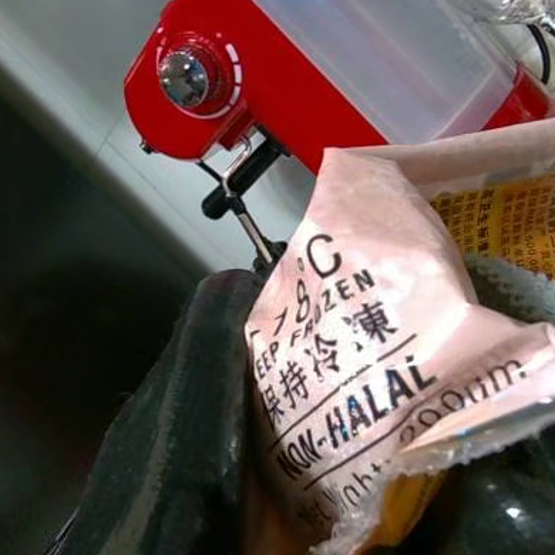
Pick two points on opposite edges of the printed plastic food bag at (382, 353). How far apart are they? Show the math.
Actual size ~ 2.8 cm
Endpoints: (301, 224), (451, 464)
Apparent size = sqrt((451 - 301)**2 + (464 - 224)**2) = 283 px
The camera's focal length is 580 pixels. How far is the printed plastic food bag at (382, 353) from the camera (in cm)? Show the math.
Distance from the camera = focal length * actual size / apparent size = 580 * 2.8 / 283 = 5.7 cm
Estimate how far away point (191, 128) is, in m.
0.46
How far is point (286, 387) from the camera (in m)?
0.06
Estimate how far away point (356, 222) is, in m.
0.06
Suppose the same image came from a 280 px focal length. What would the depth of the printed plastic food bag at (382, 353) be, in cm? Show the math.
Distance from the camera = focal length * actual size / apparent size = 280 * 2.8 / 283 = 2.8 cm
